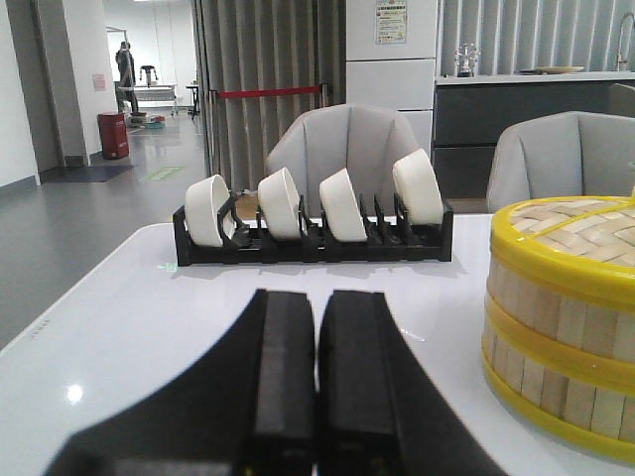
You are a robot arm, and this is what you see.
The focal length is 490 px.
In camera coordinates, the bowl rack located at (313, 233) has a depth of 78.4 centimeters.
In camera coordinates, the spot at pixel (505, 413) has a depth of 40.3 centimeters.
In camera coordinates, the spot at pixel (177, 425) has a depth of 7.8 centimeters.
In camera coordinates, the spot at pixel (565, 190) has a depth of 109.6 centimeters.
In camera coordinates, the spot at pixel (275, 365) has a depth of 9.9 centimeters.
In camera coordinates, the spot at pixel (119, 268) has a depth of 72.5 centimeters.
